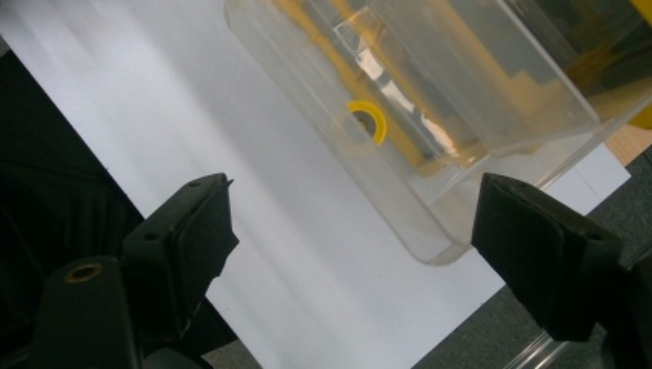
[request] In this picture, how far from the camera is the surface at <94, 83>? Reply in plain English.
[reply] It's 390 mm away.
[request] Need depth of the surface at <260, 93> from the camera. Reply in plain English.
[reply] The camera is 402 mm from the surface at <260, 93>.
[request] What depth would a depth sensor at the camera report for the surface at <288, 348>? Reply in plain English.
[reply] It's 390 mm away.
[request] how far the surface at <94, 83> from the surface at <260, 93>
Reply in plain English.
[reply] Approximately 194 mm.
